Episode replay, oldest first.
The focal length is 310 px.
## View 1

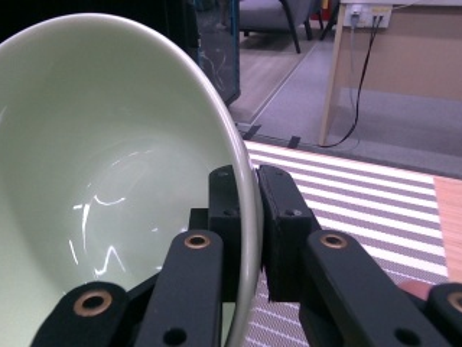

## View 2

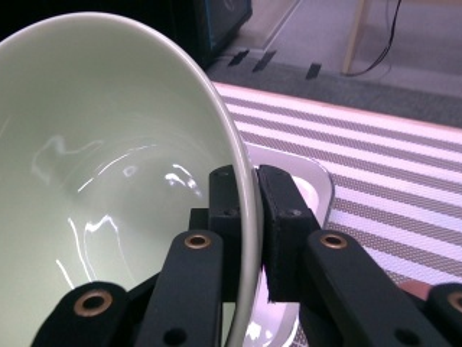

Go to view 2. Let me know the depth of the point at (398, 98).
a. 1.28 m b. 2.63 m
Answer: a
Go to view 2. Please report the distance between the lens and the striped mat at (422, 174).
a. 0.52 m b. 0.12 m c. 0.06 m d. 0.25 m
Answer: d
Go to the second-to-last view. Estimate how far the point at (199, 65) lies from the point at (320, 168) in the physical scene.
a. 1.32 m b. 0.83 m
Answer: a
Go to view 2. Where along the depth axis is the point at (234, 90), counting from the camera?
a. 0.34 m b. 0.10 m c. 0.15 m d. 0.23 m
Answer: a
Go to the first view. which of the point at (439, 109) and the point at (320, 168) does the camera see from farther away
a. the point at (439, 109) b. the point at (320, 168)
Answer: a
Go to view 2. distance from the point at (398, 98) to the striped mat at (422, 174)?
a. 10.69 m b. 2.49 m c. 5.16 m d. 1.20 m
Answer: d
